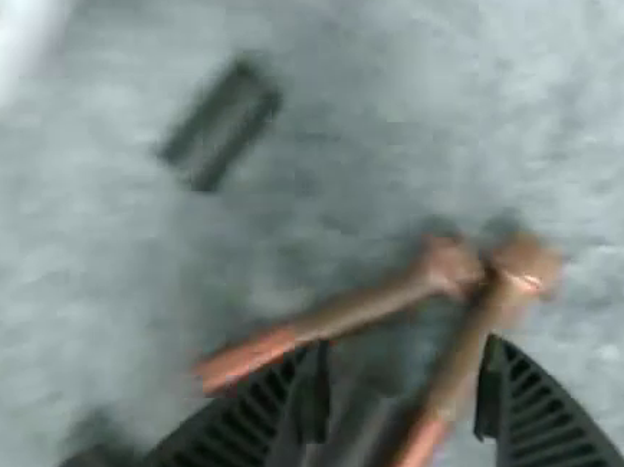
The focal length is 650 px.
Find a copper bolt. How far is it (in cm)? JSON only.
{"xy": [447, 269], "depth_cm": 14.8}
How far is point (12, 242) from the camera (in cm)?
17.5
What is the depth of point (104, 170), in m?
0.177
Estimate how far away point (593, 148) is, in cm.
16.4
